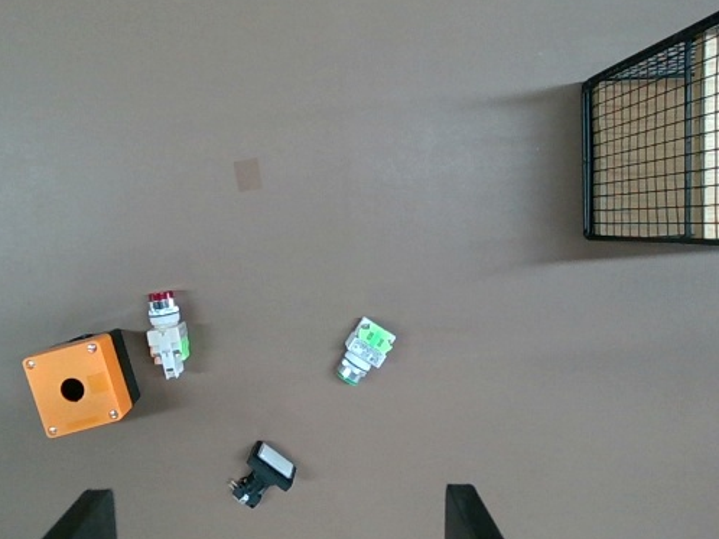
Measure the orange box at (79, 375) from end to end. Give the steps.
Actual size ≈ 7.9 cm
Edges: (70, 341), (94, 425)
Apparent size = √((94 - 70)² + (425 - 341)²) = 87 px
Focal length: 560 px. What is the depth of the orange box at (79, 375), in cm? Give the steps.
Depth = focal length · actual size / apparent size = 560 · 7.9 / 87 = 50.9 cm
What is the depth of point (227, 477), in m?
0.59
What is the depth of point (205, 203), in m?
0.55
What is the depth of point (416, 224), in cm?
56.3
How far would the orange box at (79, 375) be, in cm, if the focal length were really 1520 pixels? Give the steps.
Depth = focal length · actual size / apparent size = 1520 · 7.9 / 87 = 138.0 cm
